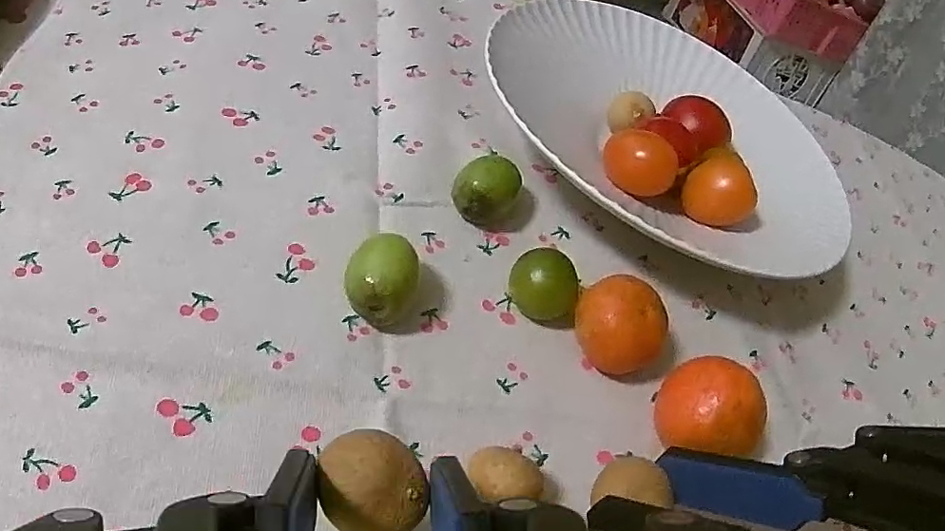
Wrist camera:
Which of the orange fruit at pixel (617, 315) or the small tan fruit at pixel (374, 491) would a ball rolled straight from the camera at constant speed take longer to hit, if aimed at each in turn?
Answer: the orange fruit
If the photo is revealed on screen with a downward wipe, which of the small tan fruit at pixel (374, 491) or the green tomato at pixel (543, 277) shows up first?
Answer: the green tomato
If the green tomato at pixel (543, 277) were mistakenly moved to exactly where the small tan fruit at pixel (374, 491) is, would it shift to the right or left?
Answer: left
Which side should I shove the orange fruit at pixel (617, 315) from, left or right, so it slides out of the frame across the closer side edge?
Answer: left
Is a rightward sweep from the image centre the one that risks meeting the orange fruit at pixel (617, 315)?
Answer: yes
